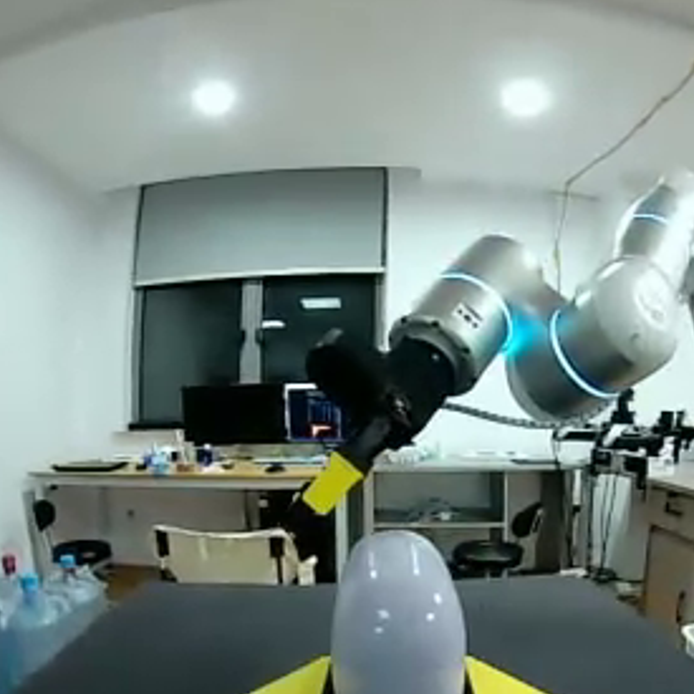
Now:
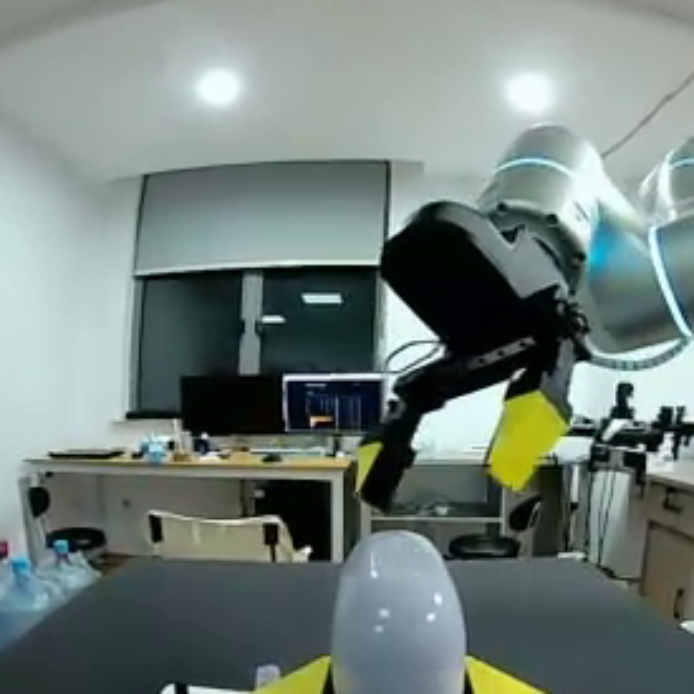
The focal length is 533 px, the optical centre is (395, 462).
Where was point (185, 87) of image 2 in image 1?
[179, 98]
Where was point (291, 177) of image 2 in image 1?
[288, 185]
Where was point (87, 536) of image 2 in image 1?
[92, 548]
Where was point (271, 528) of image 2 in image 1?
[276, 541]
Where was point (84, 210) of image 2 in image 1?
[80, 222]
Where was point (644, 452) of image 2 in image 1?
[645, 457]
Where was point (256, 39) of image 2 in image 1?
[250, 49]
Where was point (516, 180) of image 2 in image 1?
moved
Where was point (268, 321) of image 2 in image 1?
[269, 328]
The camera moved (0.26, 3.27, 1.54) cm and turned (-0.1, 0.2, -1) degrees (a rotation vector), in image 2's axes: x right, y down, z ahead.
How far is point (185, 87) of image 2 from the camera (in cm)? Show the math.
In image 1: (179, 98)
Lens distortion: too large to triangulate
Estimated depth ≈ 183.6 cm
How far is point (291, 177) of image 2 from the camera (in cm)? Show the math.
In image 1: (288, 185)
Lens distortion: too large to triangulate
Estimated depth ≈ 282.1 cm
